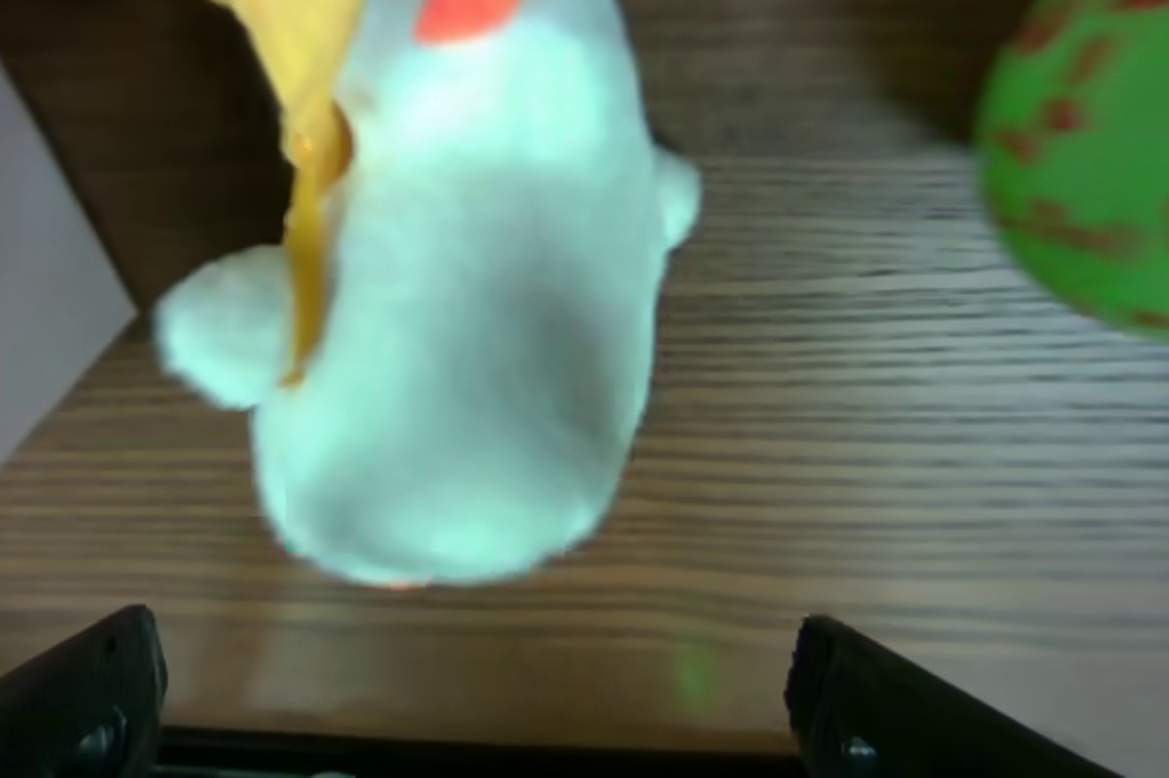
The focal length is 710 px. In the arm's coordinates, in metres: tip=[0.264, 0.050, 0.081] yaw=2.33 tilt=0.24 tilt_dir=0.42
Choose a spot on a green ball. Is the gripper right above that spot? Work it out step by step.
Green ball: at (1085, 131)
Going straight down, the gripper lands at: (496, 555)
Error right in the picture ≈ 0.074 m
Error up in the picture ≈ 0.056 m
Picture right, in the arm's axes = (cos(yaw), sin(yaw)) = (cos(2.33), sin(2.33)) = (-0.688, 0.725)
Picture up, in the arm's axes = (-sin(yaw), cos(yaw)) = (-0.725, -0.688)
Move = error right · picture right + error up · picture up = 0.074 · (-0.688, 0.725) + 0.056 · (-0.725, -0.688) = (-0.092, 0.015) m
Goal = tip + move = (0.264, 0.050) + (-0.092, 0.015) = (0.172, 0.065) m
Length of the move = √((-0.092)² + 0.015²) = 0.093 m
Lined up (within 0.02 m)? 0.093 ≥ 0.02, so no
